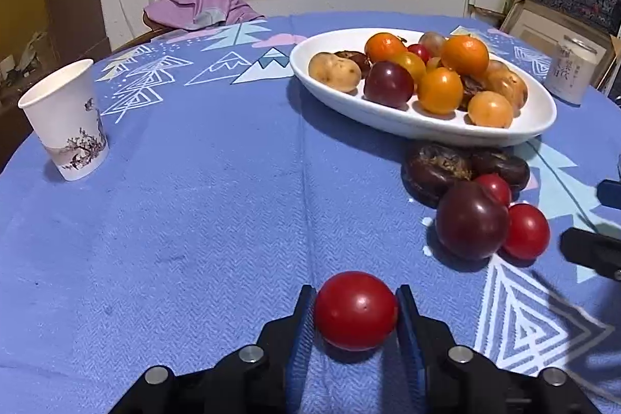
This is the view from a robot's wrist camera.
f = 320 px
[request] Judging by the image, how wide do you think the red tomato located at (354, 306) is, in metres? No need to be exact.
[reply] 0.03 m
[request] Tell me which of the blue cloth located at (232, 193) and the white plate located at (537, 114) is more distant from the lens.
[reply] the white plate
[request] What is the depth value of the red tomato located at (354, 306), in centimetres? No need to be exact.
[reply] 10 cm
